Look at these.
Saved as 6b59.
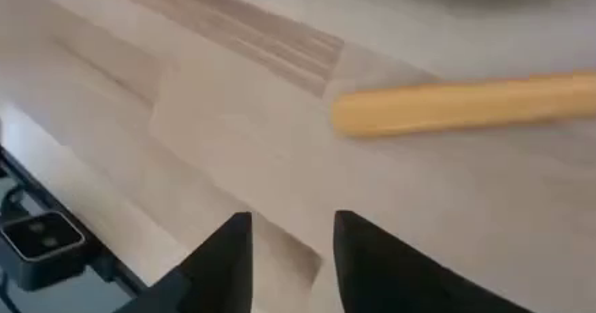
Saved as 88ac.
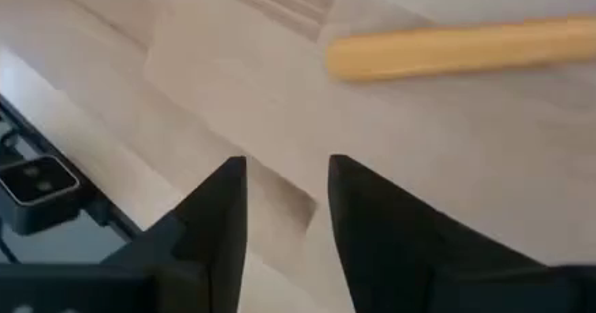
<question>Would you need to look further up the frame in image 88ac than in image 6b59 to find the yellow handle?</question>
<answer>yes</answer>
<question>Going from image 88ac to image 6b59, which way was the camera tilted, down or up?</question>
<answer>up</answer>
